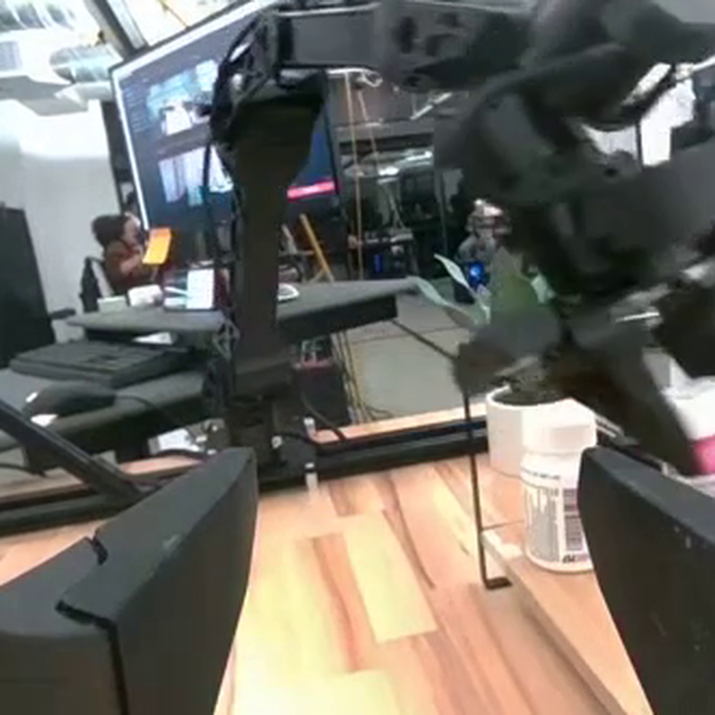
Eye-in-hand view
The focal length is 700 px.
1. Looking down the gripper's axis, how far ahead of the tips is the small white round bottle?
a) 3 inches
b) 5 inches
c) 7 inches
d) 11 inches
d)
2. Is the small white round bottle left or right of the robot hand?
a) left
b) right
b)
